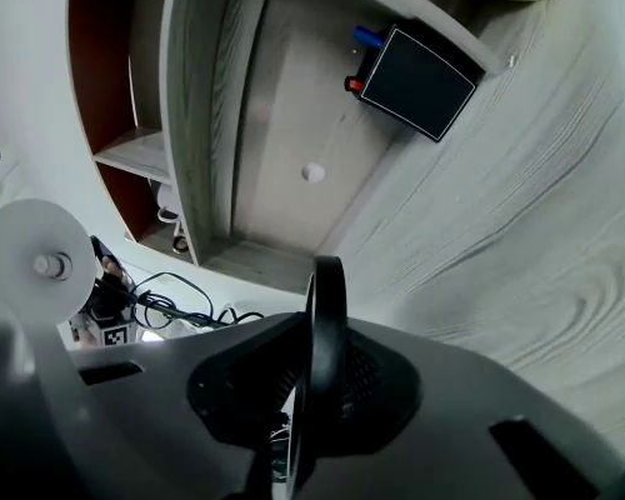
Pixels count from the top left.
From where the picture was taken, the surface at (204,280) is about 1216 mm away.
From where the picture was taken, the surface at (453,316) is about 139 mm away.
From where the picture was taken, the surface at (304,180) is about 409 mm away.
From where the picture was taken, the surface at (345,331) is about 90 mm away.
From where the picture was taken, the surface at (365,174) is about 375 mm away.
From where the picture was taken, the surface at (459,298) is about 138 mm away.
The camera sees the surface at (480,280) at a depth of 123 mm.
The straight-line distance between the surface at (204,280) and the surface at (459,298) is 1396 mm.
